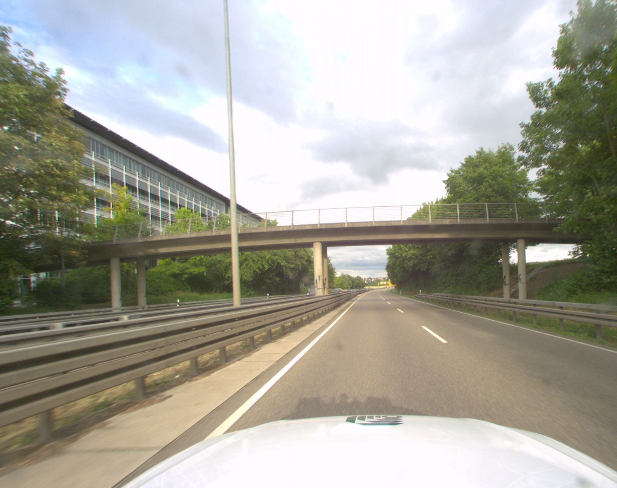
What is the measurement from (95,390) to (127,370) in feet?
1.71

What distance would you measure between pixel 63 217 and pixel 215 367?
58.0 ft

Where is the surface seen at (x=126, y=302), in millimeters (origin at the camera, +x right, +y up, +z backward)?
(-15491, -5290, -33185)

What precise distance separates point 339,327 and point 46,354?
10051mm

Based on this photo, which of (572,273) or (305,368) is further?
(572,273)

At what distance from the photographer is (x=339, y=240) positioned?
24051mm

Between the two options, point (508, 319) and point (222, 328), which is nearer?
point (222, 328)

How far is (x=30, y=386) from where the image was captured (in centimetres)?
353

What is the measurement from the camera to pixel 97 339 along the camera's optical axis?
4.28m

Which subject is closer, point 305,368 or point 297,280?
point 305,368

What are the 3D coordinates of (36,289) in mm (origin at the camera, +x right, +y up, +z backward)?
(-23491, -4303, -35093)

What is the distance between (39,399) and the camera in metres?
3.58

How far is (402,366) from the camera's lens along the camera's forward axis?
6.08 metres

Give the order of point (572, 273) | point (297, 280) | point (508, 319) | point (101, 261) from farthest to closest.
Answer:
point (297, 280) → point (101, 261) → point (572, 273) → point (508, 319)

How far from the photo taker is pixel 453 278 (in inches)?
1596

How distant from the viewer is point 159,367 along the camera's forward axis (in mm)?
5154

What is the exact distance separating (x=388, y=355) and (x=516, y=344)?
3.52 m

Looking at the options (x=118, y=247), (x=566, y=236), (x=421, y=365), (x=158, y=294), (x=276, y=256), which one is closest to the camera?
(x=421, y=365)

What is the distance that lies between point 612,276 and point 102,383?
18.2 metres

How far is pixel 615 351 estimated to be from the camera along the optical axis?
632 cm

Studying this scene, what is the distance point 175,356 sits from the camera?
18.3ft

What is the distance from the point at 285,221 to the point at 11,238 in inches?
561

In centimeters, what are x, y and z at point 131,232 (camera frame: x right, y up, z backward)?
(-1611, 86, -3621)
